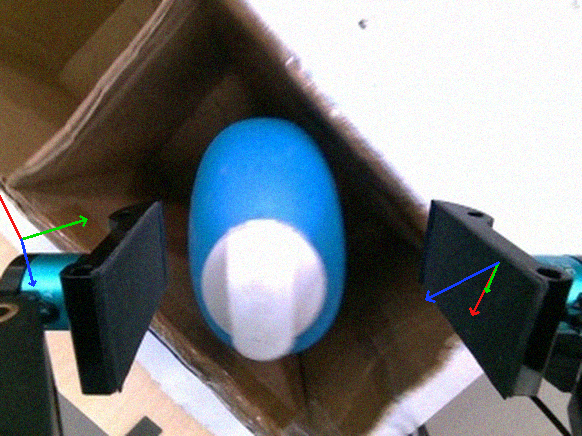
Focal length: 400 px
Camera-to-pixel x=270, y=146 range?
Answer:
I'd say 12.3 cm.
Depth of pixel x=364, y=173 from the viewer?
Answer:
That's 14.8 cm.
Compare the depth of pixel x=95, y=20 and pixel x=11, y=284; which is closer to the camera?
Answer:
Pixel x=11, y=284 is nearer.
